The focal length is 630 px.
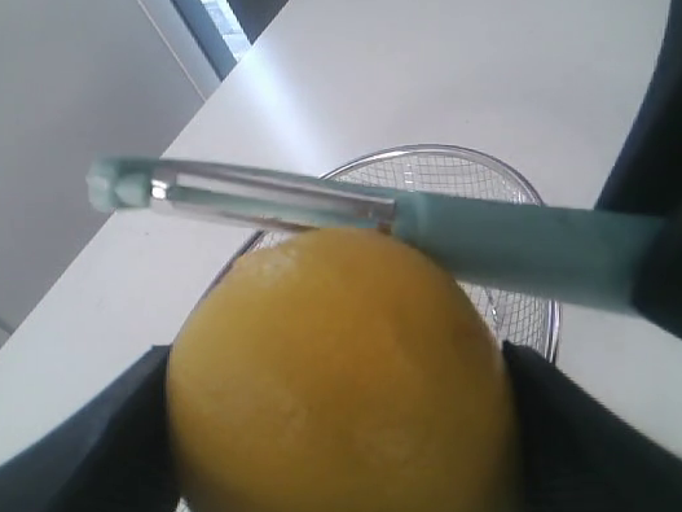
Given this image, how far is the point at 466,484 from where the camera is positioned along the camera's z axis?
0.293 feet

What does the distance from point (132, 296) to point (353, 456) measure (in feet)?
1.677

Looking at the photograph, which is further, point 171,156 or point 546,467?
point 171,156

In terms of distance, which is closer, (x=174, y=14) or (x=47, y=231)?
(x=47, y=231)

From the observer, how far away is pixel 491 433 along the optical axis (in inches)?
3.66

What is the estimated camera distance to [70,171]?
38.29 inches

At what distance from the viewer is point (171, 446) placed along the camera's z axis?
0.102 metres

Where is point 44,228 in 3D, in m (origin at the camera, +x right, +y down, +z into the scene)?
(-0.444, -0.041, 0.954)

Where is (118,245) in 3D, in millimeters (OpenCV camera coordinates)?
(-220, -10, 630)

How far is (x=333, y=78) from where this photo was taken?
67.0 cm

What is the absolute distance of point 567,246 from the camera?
0.367 feet

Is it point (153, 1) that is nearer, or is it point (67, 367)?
point (67, 367)

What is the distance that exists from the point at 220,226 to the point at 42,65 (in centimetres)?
51.8

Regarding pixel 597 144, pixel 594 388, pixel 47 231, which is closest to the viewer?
pixel 594 388

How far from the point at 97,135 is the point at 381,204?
981 millimetres

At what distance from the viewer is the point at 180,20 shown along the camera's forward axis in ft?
3.644

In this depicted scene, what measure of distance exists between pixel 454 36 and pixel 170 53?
646mm

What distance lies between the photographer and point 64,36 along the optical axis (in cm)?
92.3

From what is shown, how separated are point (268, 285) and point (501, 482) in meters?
0.044

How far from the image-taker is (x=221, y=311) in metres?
0.101

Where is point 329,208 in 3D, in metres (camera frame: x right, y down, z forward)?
(-0.002, -0.009, 0.125)

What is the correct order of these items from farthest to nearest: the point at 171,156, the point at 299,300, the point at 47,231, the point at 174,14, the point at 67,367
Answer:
1. the point at 174,14
2. the point at 47,231
3. the point at 171,156
4. the point at 67,367
5. the point at 299,300

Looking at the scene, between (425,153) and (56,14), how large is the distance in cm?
73.8
